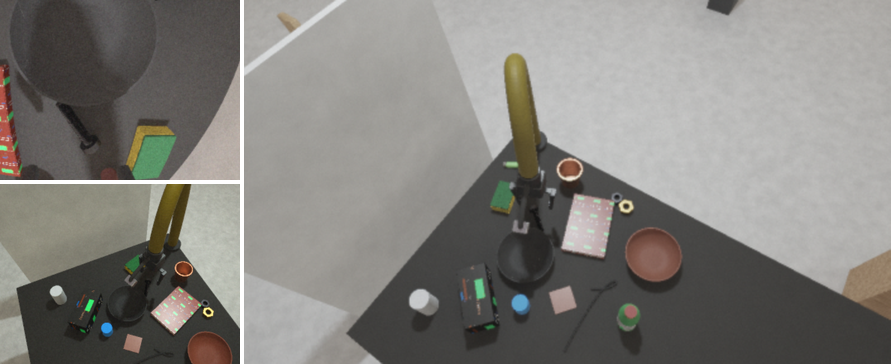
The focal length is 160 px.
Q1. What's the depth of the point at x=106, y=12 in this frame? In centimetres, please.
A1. Looks like 18.6cm.

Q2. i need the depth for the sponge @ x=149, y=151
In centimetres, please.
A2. It's 23.1cm away.

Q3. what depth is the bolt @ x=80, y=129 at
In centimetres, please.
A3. Its depth is about 20.2cm.

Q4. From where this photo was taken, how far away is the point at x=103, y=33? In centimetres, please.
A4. Roughly 19.3cm.

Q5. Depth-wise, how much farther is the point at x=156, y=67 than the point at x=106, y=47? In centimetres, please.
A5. That's about 3.1cm.

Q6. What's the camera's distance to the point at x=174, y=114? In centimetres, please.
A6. Depth: 26.5cm.

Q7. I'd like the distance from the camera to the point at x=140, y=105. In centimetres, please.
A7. It's 24.2cm away.

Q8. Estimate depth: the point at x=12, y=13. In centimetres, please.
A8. 12.7cm.

